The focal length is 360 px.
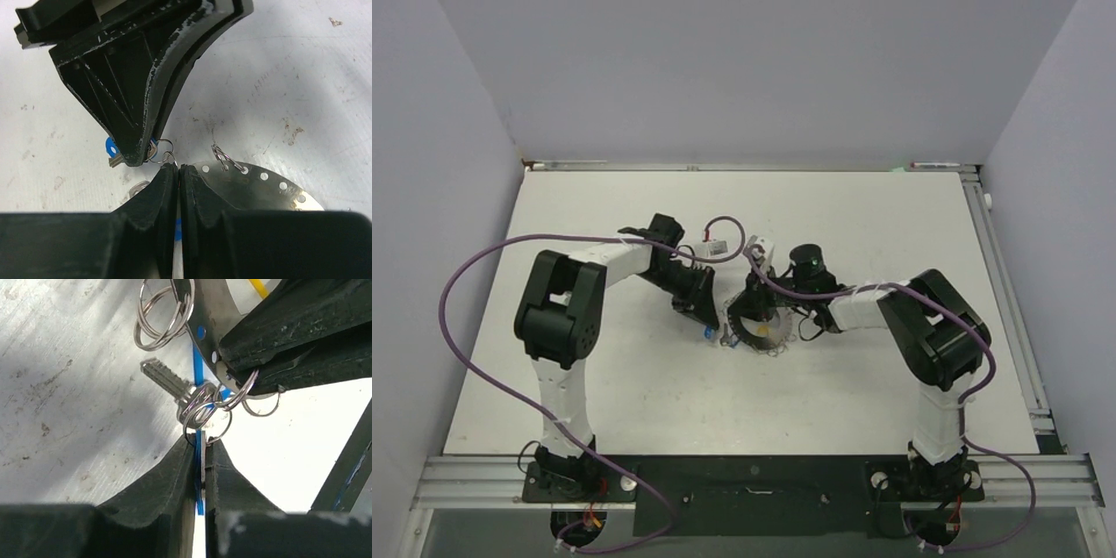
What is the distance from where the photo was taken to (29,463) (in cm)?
13.4

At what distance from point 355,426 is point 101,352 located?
30.4cm

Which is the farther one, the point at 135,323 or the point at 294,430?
the point at 294,430

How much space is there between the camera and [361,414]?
0.357m

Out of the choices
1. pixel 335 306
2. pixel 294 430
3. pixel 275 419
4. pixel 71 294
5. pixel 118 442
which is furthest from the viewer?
pixel 294 430

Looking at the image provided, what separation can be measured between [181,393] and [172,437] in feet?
0.106

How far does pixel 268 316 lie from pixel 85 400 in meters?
0.075

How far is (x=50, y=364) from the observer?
12.5 centimetres

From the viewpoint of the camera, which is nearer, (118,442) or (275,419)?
(118,442)

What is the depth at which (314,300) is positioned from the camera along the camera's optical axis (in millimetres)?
91

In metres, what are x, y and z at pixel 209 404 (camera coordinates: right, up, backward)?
(0.009, 0.006, -0.142)

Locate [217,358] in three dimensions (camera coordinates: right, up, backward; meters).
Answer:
(0.011, 0.021, -0.127)

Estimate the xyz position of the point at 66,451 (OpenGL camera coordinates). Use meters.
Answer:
(-0.045, -0.012, -0.142)

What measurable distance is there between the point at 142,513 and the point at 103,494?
95 mm

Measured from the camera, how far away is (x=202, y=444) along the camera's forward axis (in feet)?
0.442

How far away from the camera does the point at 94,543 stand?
39 mm

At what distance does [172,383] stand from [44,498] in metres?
0.066

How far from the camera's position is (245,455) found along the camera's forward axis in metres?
0.232

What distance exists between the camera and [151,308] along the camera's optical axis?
0.142 metres

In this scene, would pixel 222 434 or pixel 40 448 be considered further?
pixel 222 434

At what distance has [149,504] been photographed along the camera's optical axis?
0.080 metres

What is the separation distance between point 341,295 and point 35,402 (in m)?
0.101

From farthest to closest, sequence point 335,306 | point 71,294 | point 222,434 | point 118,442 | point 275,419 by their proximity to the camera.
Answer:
1. point 275,419
2. point 222,434
3. point 118,442
4. point 71,294
5. point 335,306
